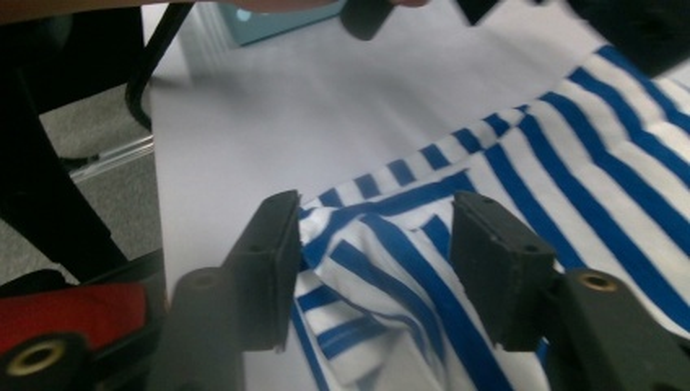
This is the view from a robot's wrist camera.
Can you tell how far the cloth at x=570, y=163 is from the camera?
(1) 0.23 m
(2) 0.09 m
(3) 0.15 m
=> (3)
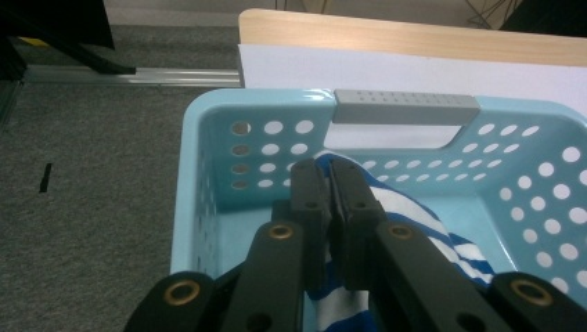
Can you tell how far the striped fabric at x=407, y=210 is from the camera?
(1) 0.53 m
(2) 0.19 m
(3) 0.31 m
(4) 0.11 m
=> (4)
